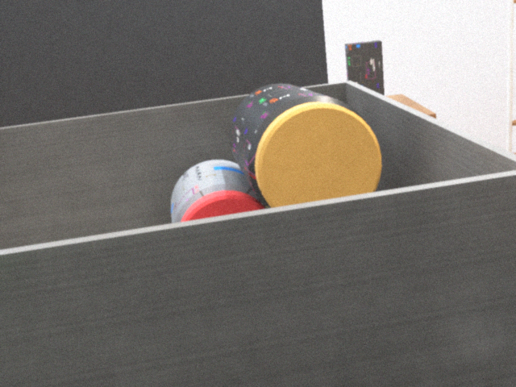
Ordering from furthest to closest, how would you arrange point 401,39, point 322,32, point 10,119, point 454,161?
point 401,39, point 322,32, point 10,119, point 454,161

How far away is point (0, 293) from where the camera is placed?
25.8cm

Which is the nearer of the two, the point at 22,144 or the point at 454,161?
the point at 454,161

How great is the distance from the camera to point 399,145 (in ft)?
1.46

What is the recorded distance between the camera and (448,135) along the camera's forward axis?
14.30 inches

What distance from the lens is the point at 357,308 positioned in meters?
0.28

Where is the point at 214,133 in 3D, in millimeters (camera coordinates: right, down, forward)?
(-37, -51, 552)

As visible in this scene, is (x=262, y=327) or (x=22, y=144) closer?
(x=262, y=327)

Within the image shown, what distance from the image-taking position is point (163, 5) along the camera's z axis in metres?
0.78

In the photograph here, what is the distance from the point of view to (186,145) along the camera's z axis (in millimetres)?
552

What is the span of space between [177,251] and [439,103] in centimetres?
342.9

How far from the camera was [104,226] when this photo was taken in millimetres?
562

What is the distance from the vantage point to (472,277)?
0.948 feet

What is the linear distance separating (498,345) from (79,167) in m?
0.37

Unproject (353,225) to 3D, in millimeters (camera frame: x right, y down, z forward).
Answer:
(40, 13, 273)

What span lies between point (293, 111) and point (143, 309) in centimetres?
15.0

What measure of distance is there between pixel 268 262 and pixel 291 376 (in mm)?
56
